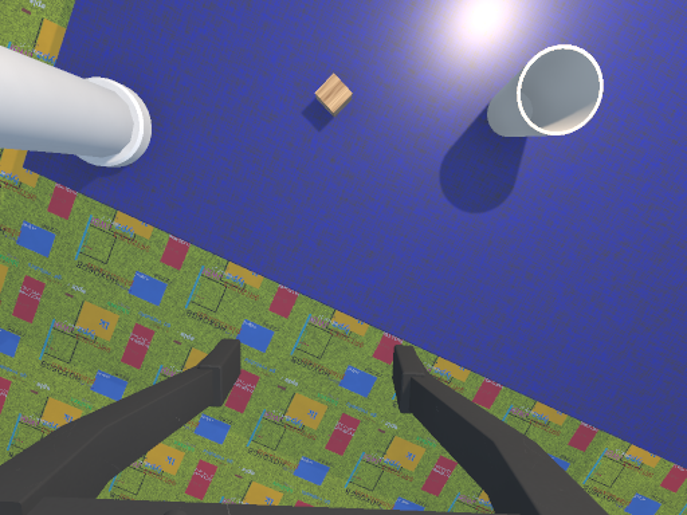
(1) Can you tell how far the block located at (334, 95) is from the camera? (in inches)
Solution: 15.7in.
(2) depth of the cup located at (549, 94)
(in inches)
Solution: 15.4in.
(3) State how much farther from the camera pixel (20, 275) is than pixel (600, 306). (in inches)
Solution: 25.3in.
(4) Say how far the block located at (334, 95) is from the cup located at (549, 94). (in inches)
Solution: 8.4in.
